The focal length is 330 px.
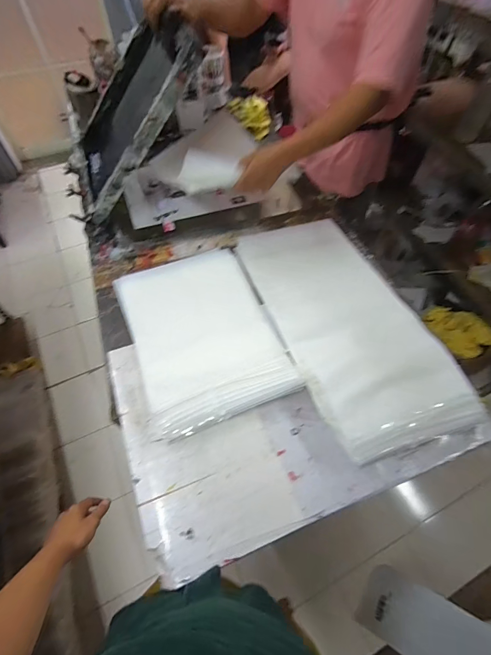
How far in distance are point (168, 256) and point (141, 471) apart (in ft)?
1.79

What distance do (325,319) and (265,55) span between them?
176.7 cm

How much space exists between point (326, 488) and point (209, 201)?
33.15 inches

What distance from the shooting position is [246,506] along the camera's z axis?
22.48 inches

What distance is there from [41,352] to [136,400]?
3.854ft

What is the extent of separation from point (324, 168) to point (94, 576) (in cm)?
153.9

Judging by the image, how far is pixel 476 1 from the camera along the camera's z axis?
1103 millimetres

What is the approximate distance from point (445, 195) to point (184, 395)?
1.49 metres

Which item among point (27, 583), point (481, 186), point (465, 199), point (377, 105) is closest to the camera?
point (27, 583)

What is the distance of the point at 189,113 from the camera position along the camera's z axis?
1145 millimetres

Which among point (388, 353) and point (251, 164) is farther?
point (251, 164)

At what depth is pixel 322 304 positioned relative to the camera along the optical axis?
29.72 inches

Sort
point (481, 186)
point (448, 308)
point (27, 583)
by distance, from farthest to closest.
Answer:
point (448, 308) > point (481, 186) > point (27, 583)

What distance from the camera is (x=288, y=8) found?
34.67 inches

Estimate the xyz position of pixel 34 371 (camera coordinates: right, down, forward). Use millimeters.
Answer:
(-956, 199, 1489)

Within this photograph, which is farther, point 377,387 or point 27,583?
point 377,387

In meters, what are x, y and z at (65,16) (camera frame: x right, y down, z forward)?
(-0.960, -1.661, 1.756)

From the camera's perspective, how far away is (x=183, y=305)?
808mm

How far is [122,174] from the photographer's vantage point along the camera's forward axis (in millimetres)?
819

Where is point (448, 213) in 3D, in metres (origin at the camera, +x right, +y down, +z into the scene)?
(0.901, -0.505, 1.458)

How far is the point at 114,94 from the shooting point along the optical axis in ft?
3.17

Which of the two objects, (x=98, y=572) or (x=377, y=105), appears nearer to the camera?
(x=377, y=105)

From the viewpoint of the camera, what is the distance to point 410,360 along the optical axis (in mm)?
635
